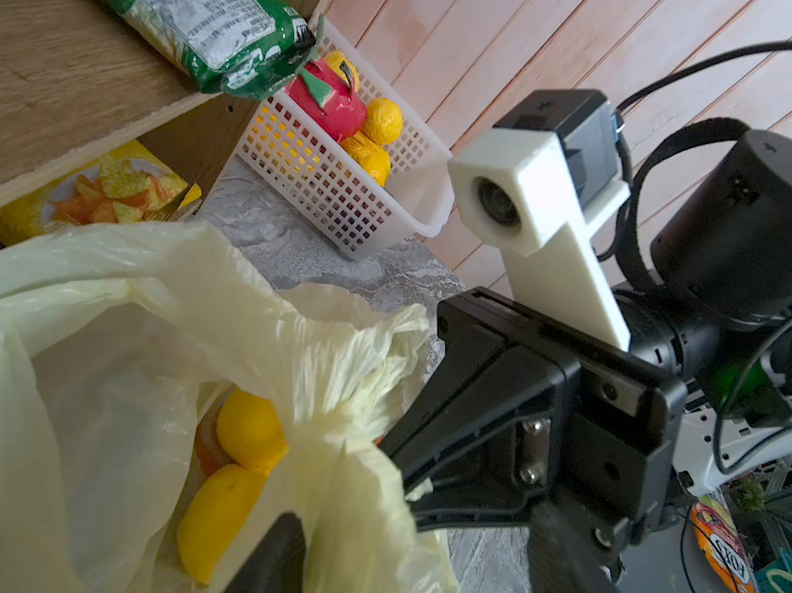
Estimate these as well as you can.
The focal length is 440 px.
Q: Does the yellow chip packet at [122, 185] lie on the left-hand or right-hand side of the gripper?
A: left
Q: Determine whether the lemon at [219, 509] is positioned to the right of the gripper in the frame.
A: no
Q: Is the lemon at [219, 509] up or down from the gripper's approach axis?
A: down
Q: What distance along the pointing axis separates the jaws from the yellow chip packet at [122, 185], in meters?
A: 0.244 m
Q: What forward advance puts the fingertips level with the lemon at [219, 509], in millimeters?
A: 100 mm
